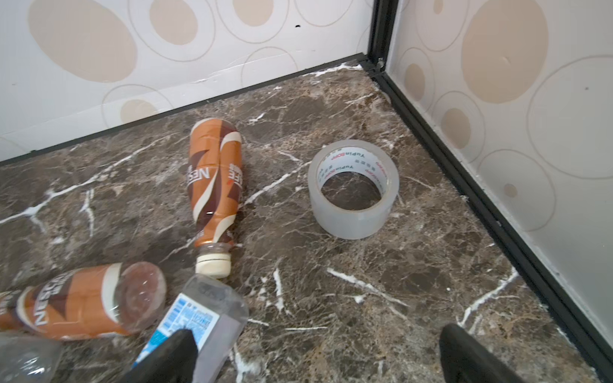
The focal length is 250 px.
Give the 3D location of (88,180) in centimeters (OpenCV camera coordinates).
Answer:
(-29.2, -1.4, 35.2)

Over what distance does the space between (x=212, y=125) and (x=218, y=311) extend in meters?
0.186

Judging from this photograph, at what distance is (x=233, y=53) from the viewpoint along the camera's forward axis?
412 mm

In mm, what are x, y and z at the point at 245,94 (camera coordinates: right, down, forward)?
(-97, -146, 414)

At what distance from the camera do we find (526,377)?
0.201 metres

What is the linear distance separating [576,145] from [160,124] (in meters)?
0.510

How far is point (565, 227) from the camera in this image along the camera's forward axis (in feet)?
0.842

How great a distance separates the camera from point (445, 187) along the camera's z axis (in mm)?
296

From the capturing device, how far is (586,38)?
19.9 cm

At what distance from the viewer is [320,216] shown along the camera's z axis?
271mm

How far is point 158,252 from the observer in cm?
29.2

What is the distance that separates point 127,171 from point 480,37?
47.2cm

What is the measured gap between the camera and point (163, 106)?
434 millimetres

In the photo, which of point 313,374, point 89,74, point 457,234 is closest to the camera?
point 313,374

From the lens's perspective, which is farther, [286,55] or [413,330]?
[286,55]

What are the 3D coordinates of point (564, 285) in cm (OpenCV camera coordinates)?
(28.8, 9.8, 26.4)

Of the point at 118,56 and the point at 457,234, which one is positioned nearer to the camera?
the point at 457,234

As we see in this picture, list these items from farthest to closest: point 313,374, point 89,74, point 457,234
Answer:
1. point 89,74
2. point 457,234
3. point 313,374

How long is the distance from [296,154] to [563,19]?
0.945 ft

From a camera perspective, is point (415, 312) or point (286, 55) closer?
point (415, 312)

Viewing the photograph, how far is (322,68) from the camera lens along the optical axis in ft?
1.429

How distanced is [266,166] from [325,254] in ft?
0.448

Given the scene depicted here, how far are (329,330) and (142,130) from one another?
14.73 inches
